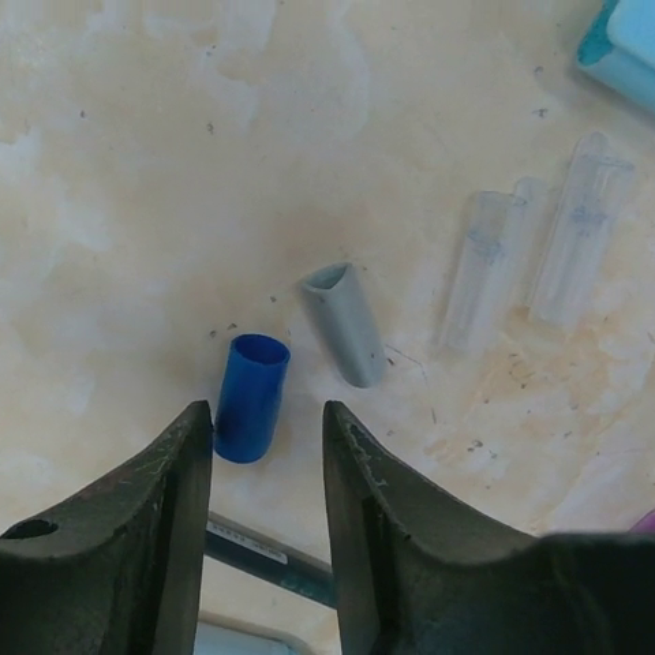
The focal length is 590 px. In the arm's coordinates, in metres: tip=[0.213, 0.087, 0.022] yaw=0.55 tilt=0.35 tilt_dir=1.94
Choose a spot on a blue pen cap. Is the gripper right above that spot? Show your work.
Blue pen cap: pixel (255, 360)
Where the gripper would land: (267, 412)
Offset right in the picture ≈ -0.002 m
Offset up in the picture ≈ 0.012 m
Picture right, in the arm's axes = (cos(yaw), sin(yaw)) = (cos(0.55), sin(0.55)) = (0.853, 0.523)
Picture up, in the arm's axes = (-sin(yaw), cos(yaw)) = (-0.523, 0.853)
Move = offset right * picture right + offset up * picture up = -0.002 * (0.853, 0.523) + 0.012 * (-0.523, 0.853) = (-0.008, 0.009) m
New position = tip + move = (0.213, 0.087) + (-0.008, 0.009) = (0.205, 0.096) m
Length of the move = sqrt((-0.008)^2 + 0.009^2) = 0.012 m
Lined up (within 0.02 m)? 0.012 < 0.02, so yes
